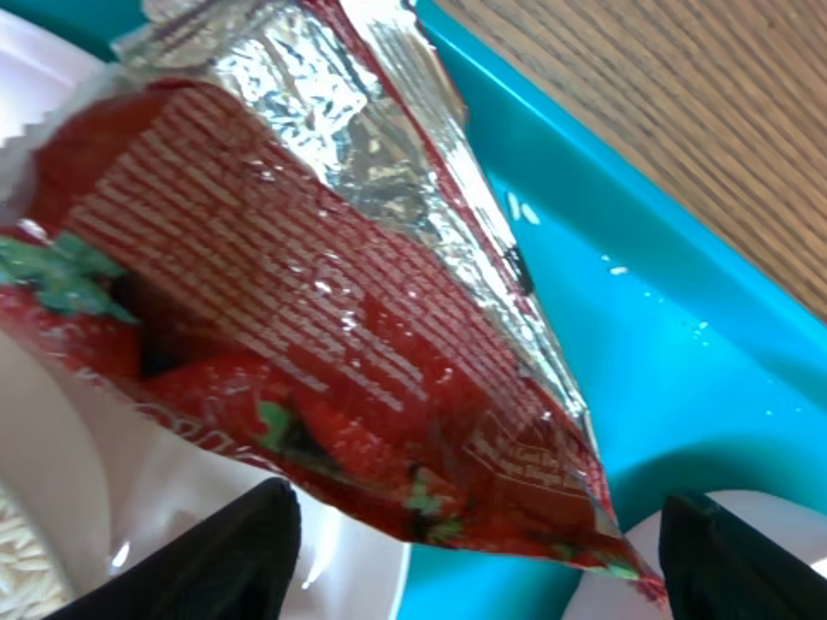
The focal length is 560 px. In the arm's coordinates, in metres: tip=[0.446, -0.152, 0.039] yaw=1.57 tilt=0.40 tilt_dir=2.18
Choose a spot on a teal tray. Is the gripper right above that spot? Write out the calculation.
Teal tray: pixel (739, 402)
Spot straight below the gripper: (477, 509)
Gap right in the picture ≈ 0.093 m
Gap up in the picture ≈ -0.008 m (as if seen from straight overhead; perspective puts the point's pixel above the landing spot)
Picture right, in the arm's axes = (cos(yaw), sin(yaw)) = (cos(1.57), sin(1.57)) = (0.001, 1.000)
Picture up, in the arm's axes = (-sin(yaw), cos(yaw)) = (-1.000, 0.001)
Move = gap right × picture right + gap up × picture up = 0.093 × (0.001, 1.000) + (-0.008) × (-1.000, 0.001) = (0.008, 0.093) m
Target = tip + move = (0.446, -0.152) + (0.008, 0.093) = (0.454, -0.059) m
Distance to move = √(0.008² + 0.093²) = 0.093 m
Lined up (within 0.02 m)? 0.093 ≥ 0.02, so no
